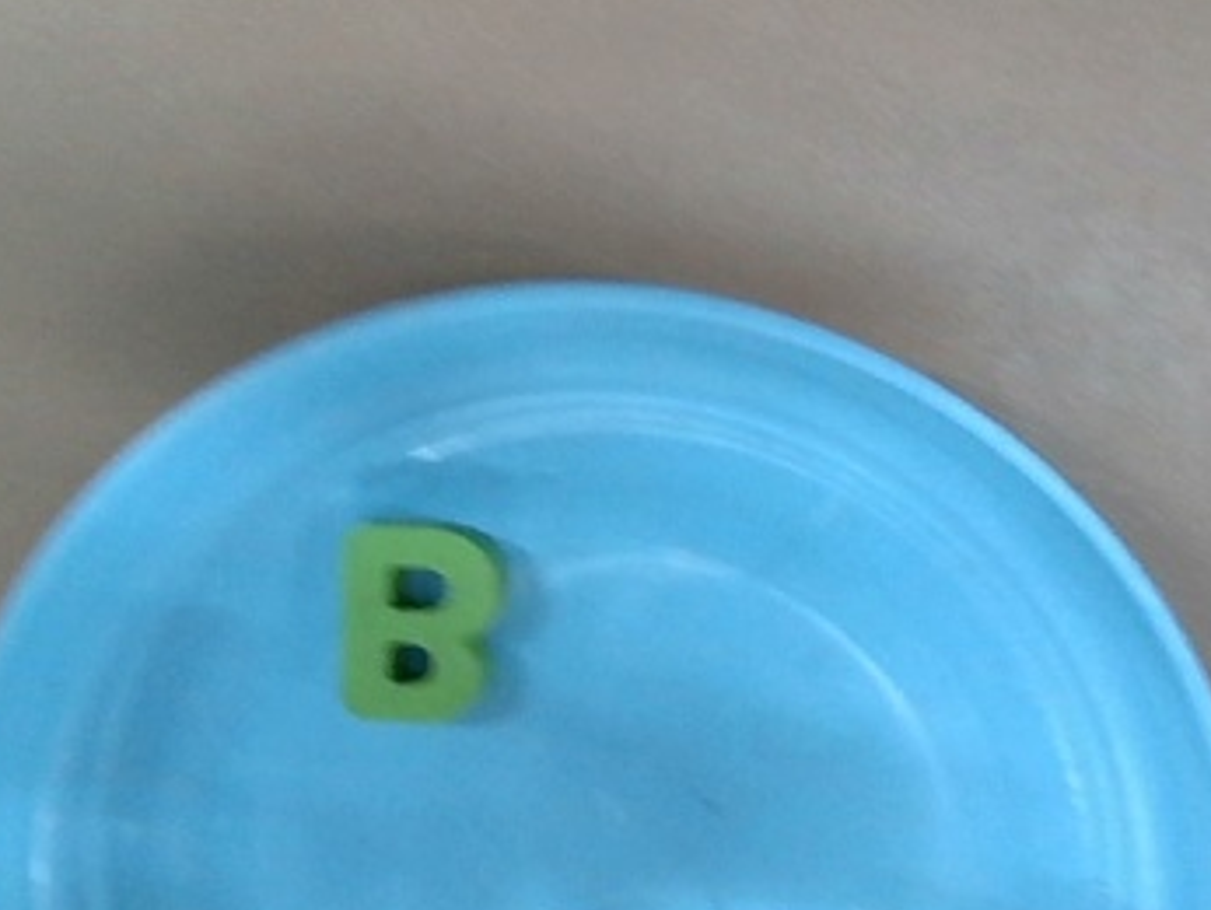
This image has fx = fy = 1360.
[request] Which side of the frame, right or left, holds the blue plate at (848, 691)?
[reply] Right
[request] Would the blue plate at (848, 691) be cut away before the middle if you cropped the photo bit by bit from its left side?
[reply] No
